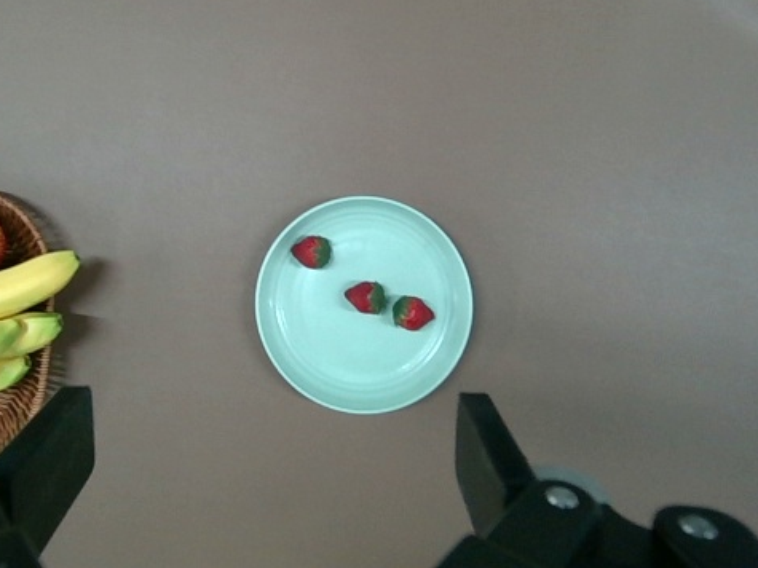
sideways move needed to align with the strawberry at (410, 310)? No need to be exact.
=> 4 inches to the right
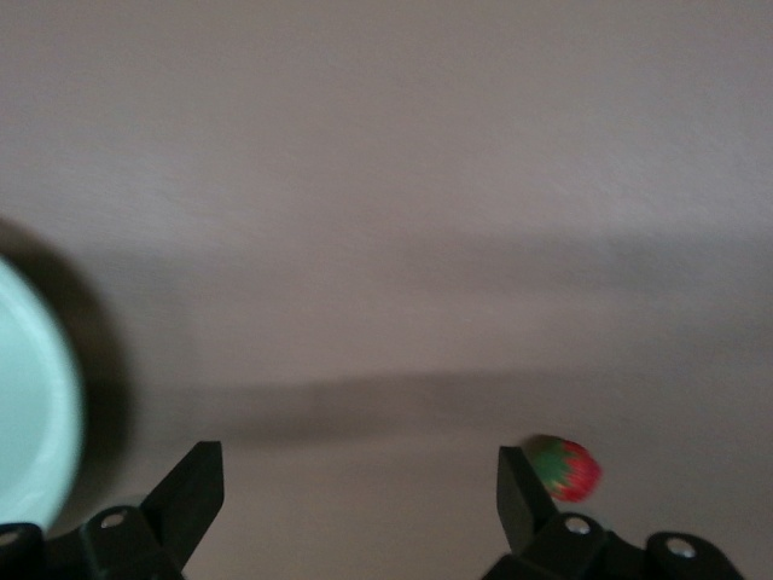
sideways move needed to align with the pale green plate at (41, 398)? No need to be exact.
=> 7 inches to the left
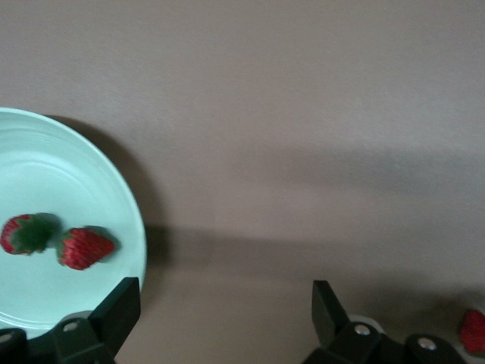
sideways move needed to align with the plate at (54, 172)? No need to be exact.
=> 6 inches to the left
